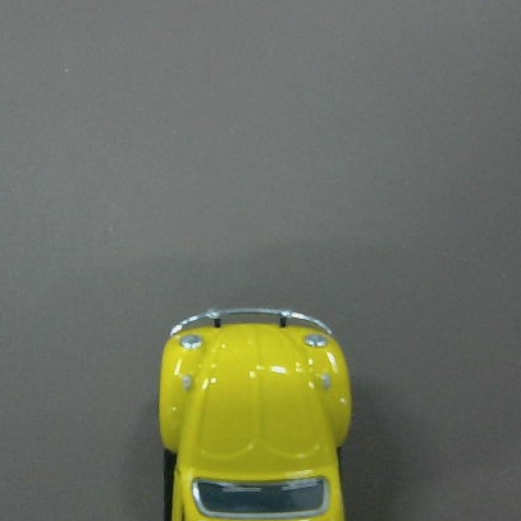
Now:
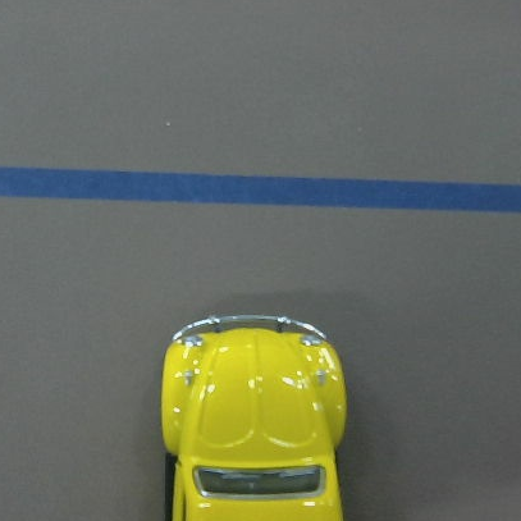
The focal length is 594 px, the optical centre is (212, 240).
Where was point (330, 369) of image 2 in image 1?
moved
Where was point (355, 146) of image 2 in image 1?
out of view
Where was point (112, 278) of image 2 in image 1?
out of view
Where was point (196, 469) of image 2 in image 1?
moved
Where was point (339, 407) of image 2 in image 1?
moved
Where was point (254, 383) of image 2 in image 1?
moved
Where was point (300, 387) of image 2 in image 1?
moved
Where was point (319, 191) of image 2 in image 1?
out of view
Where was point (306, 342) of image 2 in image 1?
moved
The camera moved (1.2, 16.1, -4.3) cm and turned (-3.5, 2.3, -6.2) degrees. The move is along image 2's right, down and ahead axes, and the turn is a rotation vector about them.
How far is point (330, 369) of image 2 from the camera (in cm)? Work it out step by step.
Same point in image 1: it moved, so can't triangulate
Estimated depth ≈ 14.2 cm
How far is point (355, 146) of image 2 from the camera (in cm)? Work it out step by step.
Same point in image 1: out of view, so can't triangulate
Estimated depth ≈ 20.4 cm
